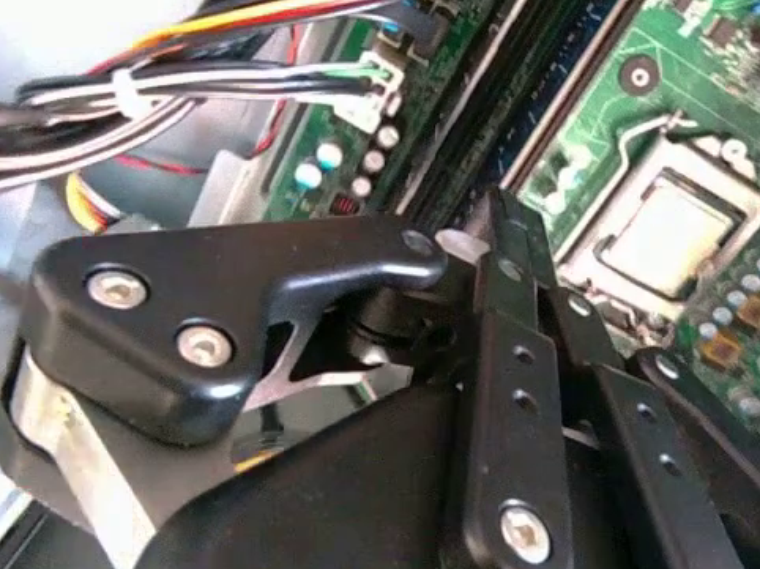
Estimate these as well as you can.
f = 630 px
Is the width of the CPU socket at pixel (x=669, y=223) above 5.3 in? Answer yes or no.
No.
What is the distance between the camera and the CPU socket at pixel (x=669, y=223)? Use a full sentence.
The CPU socket at pixel (x=669, y=223) is at a depth of 20.1 cm.
